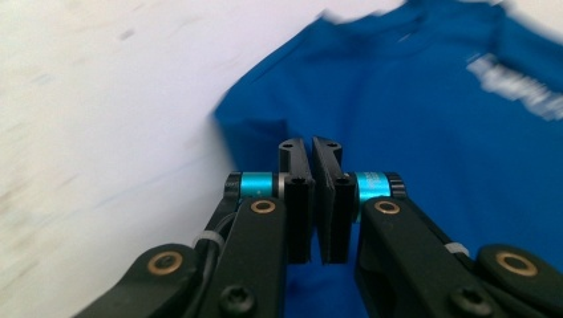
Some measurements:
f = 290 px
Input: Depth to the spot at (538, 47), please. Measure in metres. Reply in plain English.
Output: Along the camera's viewing axis, the spot at (538, 47) is 0.28 m out.
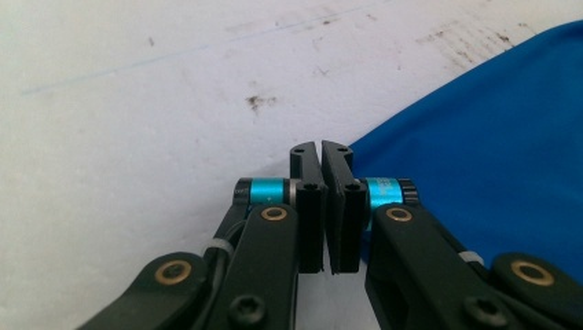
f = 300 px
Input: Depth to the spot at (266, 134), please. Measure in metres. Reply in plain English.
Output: Along the camera's viewing axis, the spot at (266, 134) is 0.13 m out.
